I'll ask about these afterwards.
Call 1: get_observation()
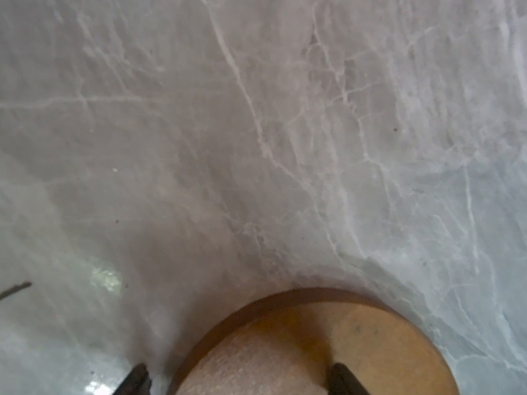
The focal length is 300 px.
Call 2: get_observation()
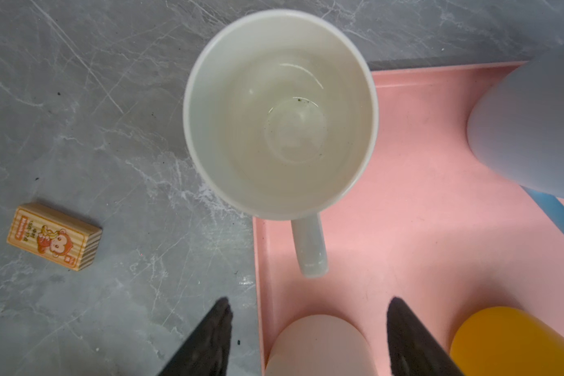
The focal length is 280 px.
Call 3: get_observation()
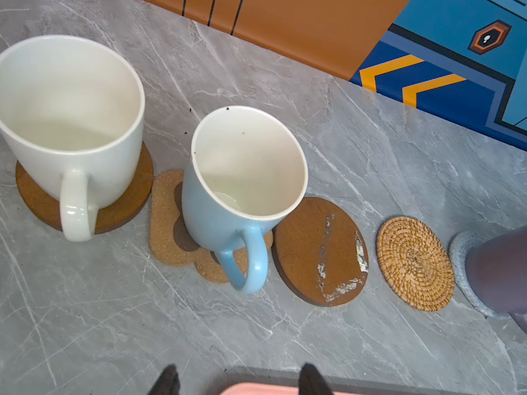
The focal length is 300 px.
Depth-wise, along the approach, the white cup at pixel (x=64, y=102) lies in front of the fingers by 17 cm.
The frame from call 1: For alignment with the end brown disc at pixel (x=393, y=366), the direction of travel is right.
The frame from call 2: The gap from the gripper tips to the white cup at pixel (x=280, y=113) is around 15 cm.
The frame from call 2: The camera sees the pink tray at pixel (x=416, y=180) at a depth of 22 cm.
